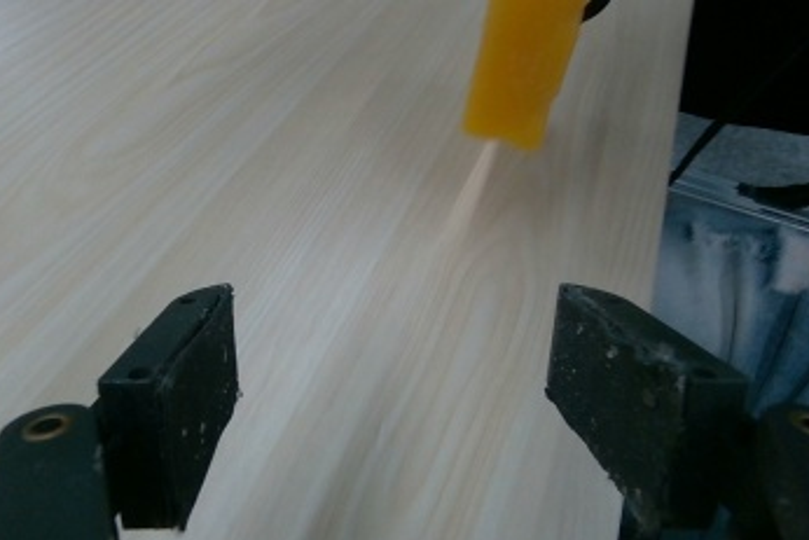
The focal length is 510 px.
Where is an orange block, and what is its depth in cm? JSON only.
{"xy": [529, 26], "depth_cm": 16.0}
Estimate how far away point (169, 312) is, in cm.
8.8
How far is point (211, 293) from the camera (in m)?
0.095
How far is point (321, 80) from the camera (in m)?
0.291
